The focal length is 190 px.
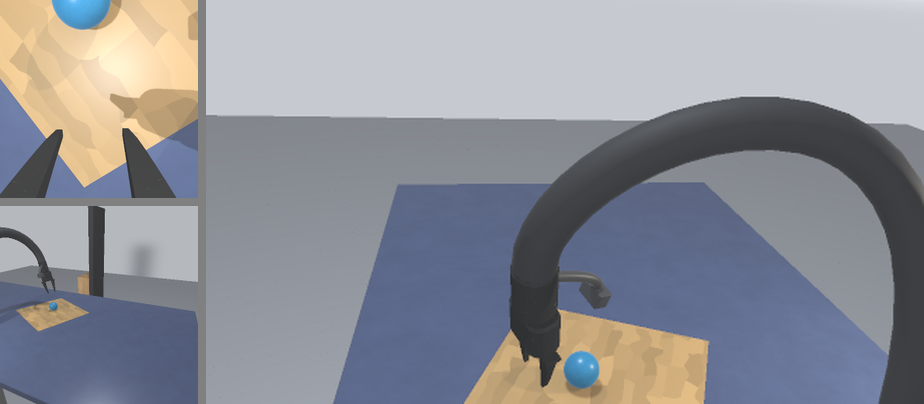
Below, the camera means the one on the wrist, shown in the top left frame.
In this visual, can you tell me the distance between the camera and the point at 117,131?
9.09 inches

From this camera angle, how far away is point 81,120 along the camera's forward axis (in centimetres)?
24.1

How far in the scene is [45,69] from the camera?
238 millimetres

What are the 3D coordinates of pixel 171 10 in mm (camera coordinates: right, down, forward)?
(73, -88, 184)

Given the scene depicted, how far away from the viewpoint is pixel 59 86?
23.8cm

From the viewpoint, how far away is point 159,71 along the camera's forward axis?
0.661ft

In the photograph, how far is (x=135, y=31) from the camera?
19.8 centimetres

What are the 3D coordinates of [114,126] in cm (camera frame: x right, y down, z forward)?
(1.9, 3.3, 23.0)

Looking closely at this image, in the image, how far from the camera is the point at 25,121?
0.266m

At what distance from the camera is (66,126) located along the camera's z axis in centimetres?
24.9

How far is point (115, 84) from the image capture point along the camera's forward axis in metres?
0.218
